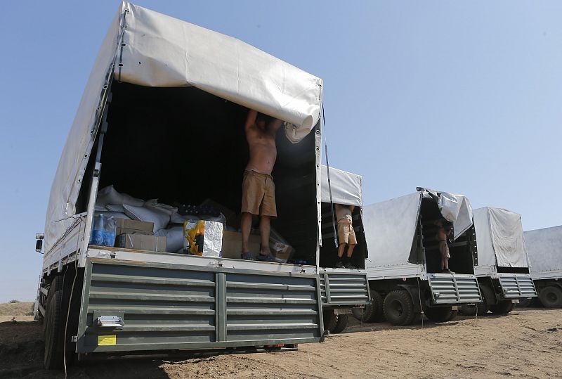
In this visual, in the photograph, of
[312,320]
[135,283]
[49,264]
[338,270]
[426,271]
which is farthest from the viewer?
[426,271]

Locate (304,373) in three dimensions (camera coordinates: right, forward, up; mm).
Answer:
(279, 4891, -2180)

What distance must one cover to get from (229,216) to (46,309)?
256 centimetres

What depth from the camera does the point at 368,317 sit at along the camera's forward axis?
1052 cm

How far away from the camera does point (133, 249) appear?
336cm

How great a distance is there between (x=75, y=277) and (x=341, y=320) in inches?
241

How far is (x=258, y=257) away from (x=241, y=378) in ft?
4.37

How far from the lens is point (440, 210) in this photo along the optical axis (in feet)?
33.3

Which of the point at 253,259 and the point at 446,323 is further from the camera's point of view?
the point at 446,323

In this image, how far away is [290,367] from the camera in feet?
17.2

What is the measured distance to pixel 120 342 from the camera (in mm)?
2770

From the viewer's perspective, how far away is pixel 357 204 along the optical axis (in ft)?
28.0

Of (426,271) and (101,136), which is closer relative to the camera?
(101,136)

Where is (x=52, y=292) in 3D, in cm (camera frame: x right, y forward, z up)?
(-228, 412, -103)

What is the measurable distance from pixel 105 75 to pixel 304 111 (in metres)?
1.80

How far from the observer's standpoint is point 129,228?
13.1 ft

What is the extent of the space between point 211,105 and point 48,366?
3266 mm

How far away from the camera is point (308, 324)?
12.4ft

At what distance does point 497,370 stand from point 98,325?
15.8ft

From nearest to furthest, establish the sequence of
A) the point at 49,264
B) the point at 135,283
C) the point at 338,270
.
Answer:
the point at 135,283
the point at 49,264
the point at 338,270

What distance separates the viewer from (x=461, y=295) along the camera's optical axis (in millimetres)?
9867

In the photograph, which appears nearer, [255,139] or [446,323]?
[255,139]

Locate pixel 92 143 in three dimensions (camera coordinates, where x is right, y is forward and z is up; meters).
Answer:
(-1.49, 3.26, 0.37)
